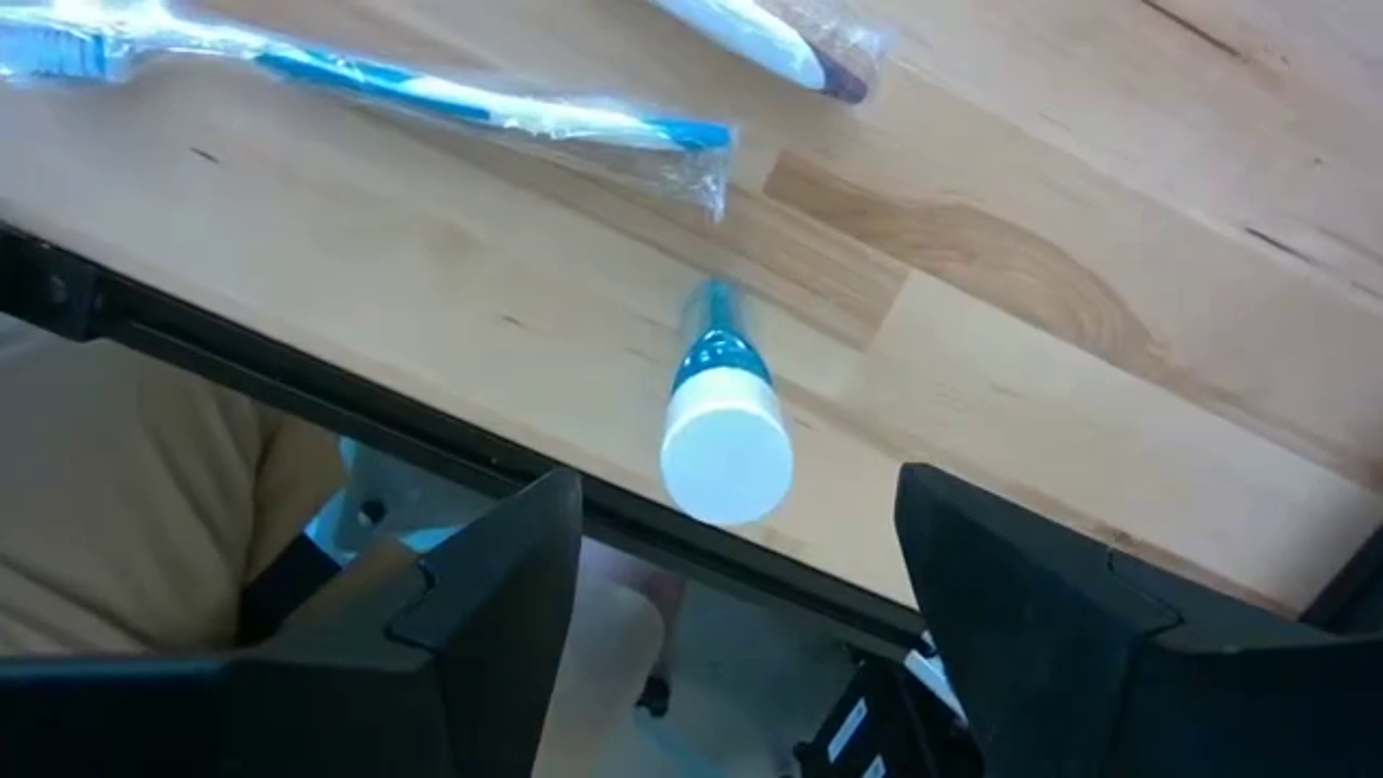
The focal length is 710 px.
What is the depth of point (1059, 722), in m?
0.071
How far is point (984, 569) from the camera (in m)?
0.084
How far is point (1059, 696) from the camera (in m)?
0.071
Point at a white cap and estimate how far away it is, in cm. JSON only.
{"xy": [727, 444], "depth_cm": 12.8}
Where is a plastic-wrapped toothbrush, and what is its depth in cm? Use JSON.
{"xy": [70, 42], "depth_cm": 17.9}
